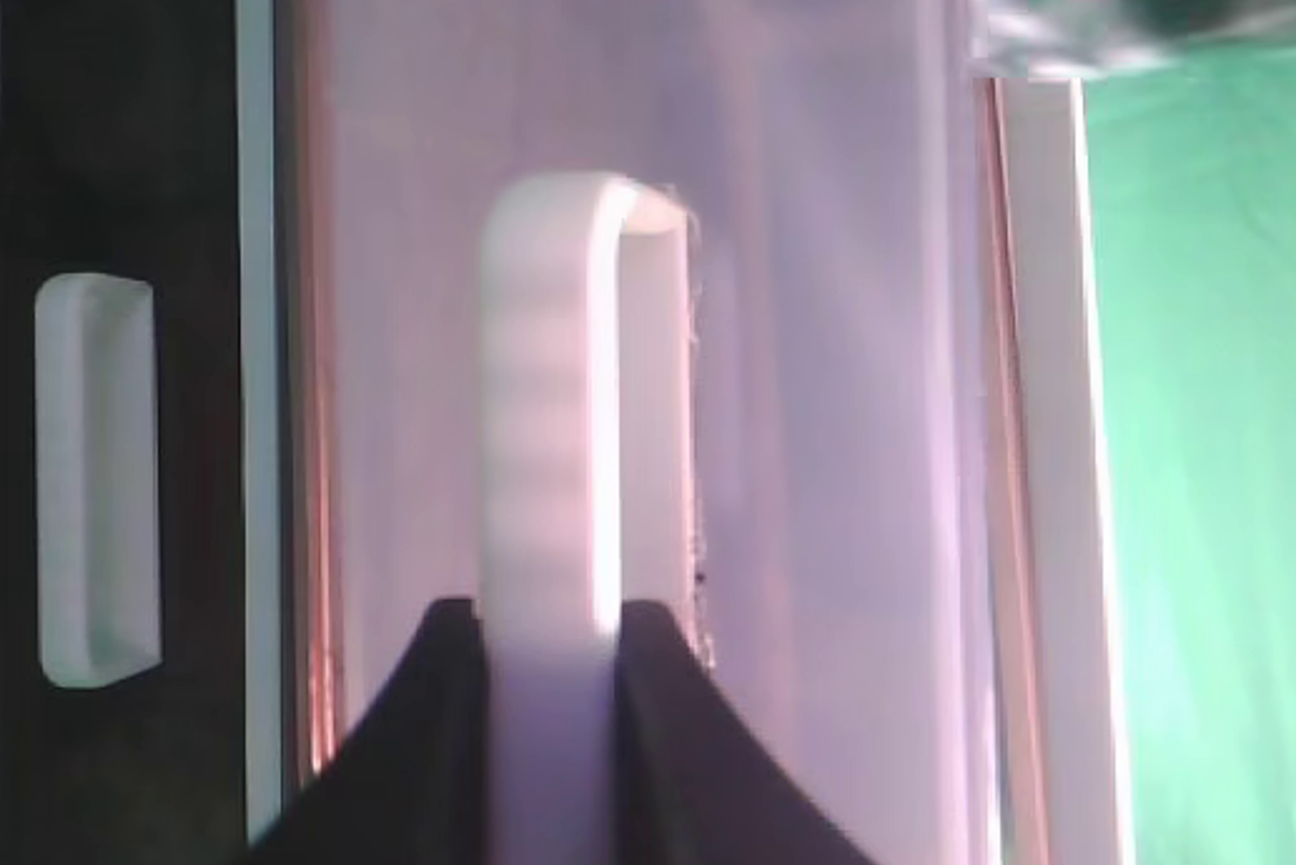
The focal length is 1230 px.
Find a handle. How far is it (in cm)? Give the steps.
Position in the image: (91, 319)
Edge pixels: (93, 274), (101, 685)
Size in the image = √((101 - 93)² + (685 - 274)²) = 411 px
Real size ≈ 10.1 cm
Distance from the camera = focal length × real size / size in the image = 1230 × 10.1 / 411 = 30.2 cm
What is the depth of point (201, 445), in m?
0.307
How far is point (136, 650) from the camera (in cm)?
30.2
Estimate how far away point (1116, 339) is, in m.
0.434
